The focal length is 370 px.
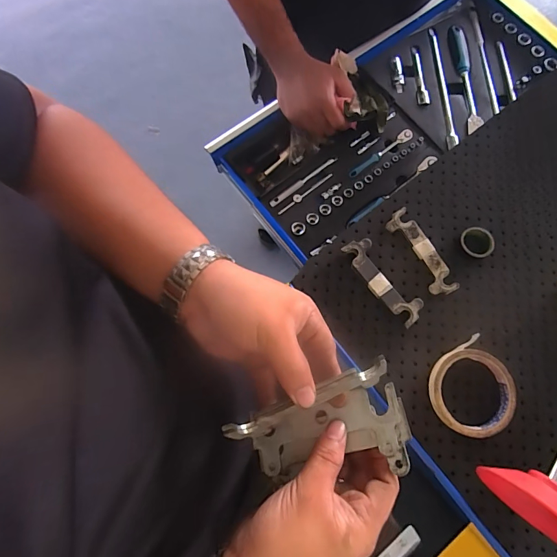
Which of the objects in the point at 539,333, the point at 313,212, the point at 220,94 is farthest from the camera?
the point at 220,94

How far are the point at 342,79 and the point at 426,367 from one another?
0.42 metres

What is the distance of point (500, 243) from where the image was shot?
0.45 metres

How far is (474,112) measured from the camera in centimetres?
57.1

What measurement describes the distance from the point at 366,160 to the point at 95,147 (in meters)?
0.39

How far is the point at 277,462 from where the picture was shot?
0.32 m

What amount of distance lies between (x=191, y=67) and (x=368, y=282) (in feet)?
5.94

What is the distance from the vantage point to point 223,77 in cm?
179.9

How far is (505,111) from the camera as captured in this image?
48.2 centimetres

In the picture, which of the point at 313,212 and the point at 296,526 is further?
the point at 313,212

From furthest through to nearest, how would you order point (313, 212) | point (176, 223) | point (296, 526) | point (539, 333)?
point (313, 212) → point (539, 333) → point (176, 223) → point (296, 526)

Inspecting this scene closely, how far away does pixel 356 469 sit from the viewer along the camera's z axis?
0.31m

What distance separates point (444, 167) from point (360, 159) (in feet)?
0.48

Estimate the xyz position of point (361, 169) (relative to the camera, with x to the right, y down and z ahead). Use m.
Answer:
(0.134, -0.174, 0.568)

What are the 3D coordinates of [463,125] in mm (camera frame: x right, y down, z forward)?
(308, -252, 566)

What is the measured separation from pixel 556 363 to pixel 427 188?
26.1 centimetres

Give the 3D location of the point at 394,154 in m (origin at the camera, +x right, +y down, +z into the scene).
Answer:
(0.191, -0.201, 0.570)

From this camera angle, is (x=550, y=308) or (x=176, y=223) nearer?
(x=176, y=223)

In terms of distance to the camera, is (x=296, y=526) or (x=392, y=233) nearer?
(x=296, y=526)

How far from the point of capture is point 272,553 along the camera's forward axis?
0.826 feet

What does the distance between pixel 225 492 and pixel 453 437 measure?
0.810ft

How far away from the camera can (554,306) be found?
0.42 m

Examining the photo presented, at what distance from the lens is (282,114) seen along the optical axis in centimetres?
57.4
